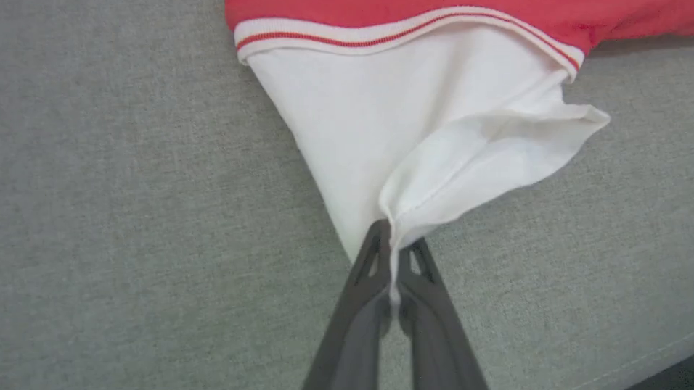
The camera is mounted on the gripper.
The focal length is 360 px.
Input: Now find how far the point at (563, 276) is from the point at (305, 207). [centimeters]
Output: 12.7
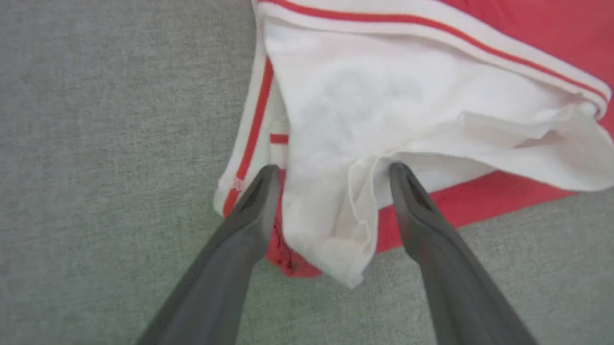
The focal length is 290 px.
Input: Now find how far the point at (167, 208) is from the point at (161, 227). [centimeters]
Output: 0.7
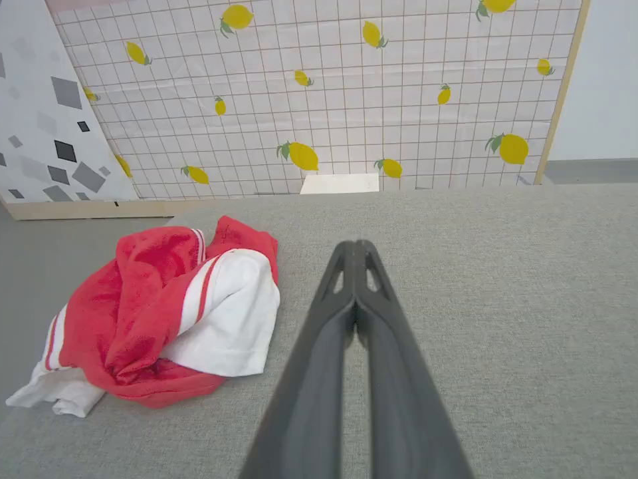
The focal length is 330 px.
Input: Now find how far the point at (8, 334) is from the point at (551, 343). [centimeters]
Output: 106.2
